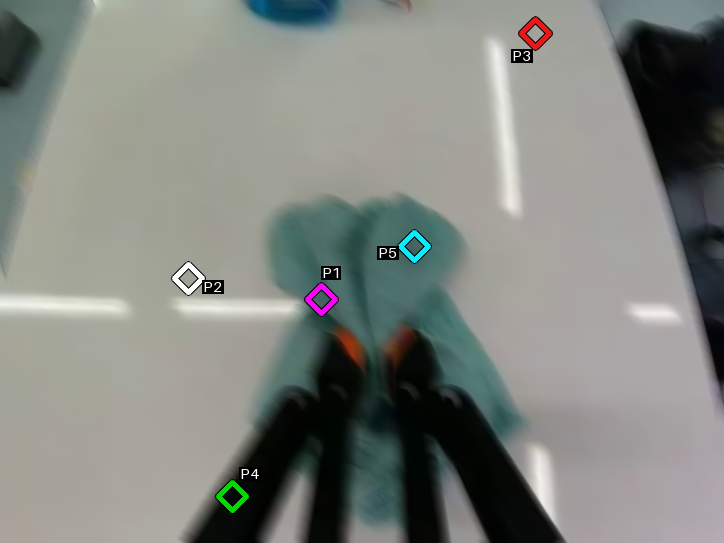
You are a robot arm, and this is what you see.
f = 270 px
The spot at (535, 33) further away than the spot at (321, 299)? Yes.
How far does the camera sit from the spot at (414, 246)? 0.200 meters.
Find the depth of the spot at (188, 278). 0.224 meters.
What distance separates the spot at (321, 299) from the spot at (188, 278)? 0.123 meters.
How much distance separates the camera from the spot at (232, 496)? 0.086 meters.
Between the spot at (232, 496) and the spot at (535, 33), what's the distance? 0.450 meters.
